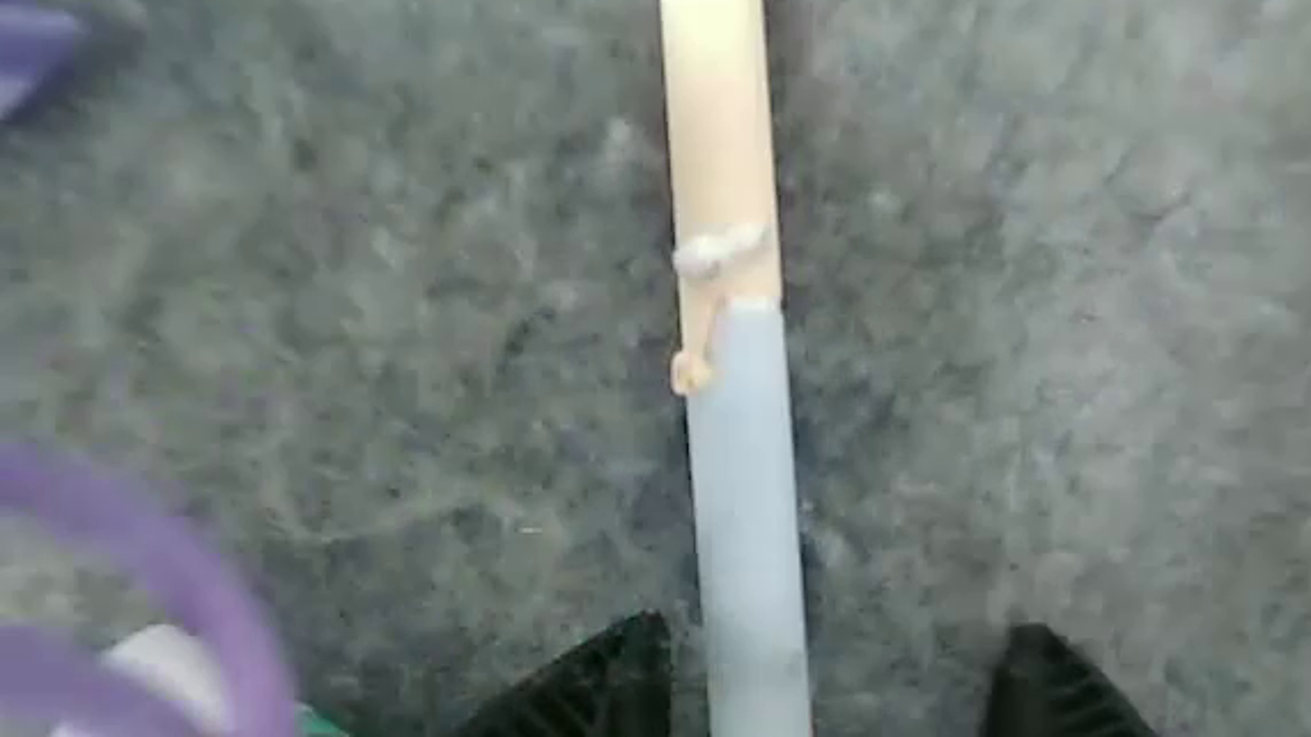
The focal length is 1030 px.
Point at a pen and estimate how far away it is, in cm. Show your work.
Location: (747, 506)
Edge pixels: (687, 422), (791, 415)
Apparent size = √((791 - 687)² + (422 - 415)²) = 104 px
Physical size ≈ 1.3 cm
Depth = focal length × physical size / apparent size = 1030 × 1.3 / 104 = 12.9 cm
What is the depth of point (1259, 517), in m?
0.13
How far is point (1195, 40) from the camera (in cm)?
13.5
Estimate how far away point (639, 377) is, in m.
0.14
